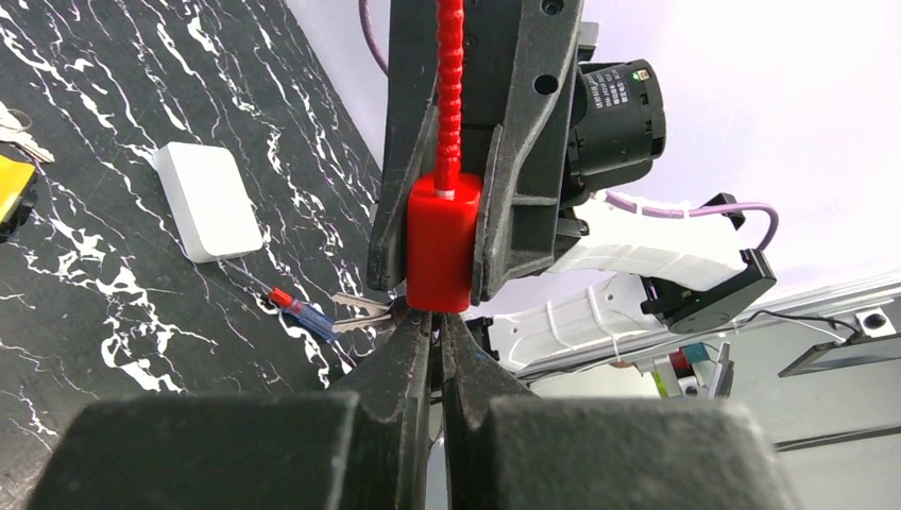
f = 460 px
**Suppose I mirror this picture across its vertical axis. Would the white box near 204,190 then appear on the right or left?
(A) left
(B) right**
B

**If a robot planned a grasp for the red block near 442,218 assuming it was the size of the white box near 204,190, would it overestimate or underestimate the object's width?
(A) underestimate
(B) overestimate**
B

**Poking the white box near 204,190 so it moves toward the image's vertical centre line: right or left side?
(A) left
(B) right**
A

